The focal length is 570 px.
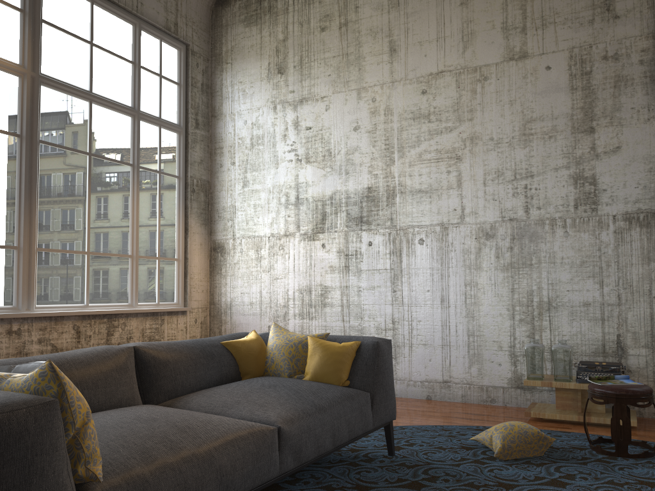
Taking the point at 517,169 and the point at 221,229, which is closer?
the point at 517,169

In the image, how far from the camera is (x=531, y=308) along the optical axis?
5.60 meters

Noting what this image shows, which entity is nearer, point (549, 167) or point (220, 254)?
point (549, 167)

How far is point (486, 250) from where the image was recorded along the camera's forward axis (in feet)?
19.1

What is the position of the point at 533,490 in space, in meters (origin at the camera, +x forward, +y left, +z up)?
(3.23, -1.17, -1.29)

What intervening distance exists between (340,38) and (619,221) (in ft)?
12.2

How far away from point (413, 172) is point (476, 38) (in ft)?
5.04

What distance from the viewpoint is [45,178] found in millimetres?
5464

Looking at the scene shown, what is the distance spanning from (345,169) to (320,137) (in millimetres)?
529

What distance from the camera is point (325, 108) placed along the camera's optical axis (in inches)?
267

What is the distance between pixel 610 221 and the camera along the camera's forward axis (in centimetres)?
531

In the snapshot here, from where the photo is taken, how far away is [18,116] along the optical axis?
5239 mm

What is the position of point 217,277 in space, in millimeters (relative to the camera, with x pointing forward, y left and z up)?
(7418, 1444, -175)

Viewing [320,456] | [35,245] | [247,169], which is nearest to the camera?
[320,456]

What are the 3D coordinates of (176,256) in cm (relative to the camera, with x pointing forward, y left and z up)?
(704, 188, 9)

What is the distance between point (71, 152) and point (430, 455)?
14.8ft

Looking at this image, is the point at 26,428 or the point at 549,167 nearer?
the point at 26,428

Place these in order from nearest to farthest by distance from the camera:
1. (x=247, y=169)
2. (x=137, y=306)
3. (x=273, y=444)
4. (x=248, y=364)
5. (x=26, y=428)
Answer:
1. (x=26, y=428)
2. (x=273, y=444)
3. (x=248, y=364)
4. (x=137, y=306)
5. (x=247, y=169)

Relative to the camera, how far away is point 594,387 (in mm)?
4040

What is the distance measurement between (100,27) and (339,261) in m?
3.64

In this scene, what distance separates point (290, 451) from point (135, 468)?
0.92 m

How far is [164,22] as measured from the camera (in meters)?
6.88

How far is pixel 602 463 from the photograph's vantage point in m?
3.74
